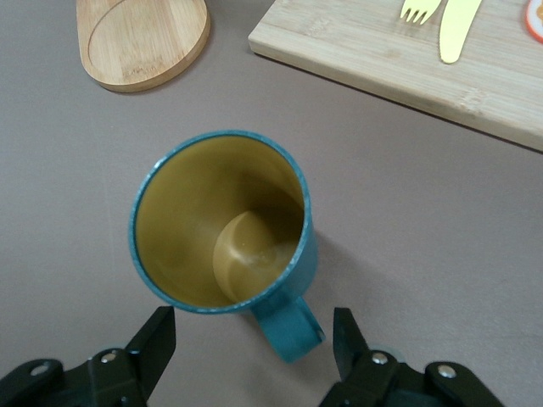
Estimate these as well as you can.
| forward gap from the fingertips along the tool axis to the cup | 6 cm |
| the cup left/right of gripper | Left |
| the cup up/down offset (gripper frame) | Up by 4 cm |
